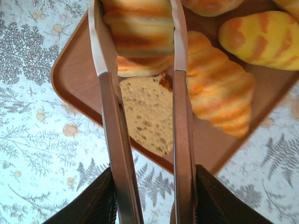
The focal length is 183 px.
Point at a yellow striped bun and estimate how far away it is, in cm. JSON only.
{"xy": [261, 39], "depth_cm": 20.2}
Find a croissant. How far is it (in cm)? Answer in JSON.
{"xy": [217, 89], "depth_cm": 20.3}
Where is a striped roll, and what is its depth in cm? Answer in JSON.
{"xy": [137, 42], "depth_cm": 12.1}
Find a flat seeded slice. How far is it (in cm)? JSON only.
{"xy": [148, 119], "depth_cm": 23.2}
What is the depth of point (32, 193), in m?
0.276
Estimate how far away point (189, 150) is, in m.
0.082
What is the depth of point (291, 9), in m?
0.216
